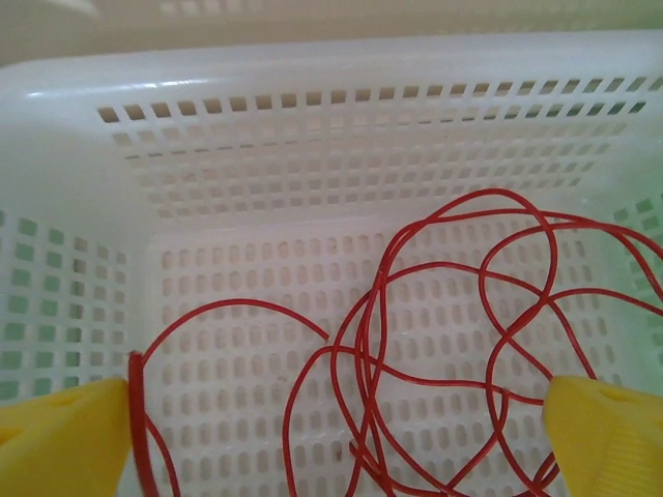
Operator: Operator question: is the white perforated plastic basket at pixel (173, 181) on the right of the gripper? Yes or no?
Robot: No
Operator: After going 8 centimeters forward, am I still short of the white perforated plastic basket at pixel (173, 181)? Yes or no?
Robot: Yes
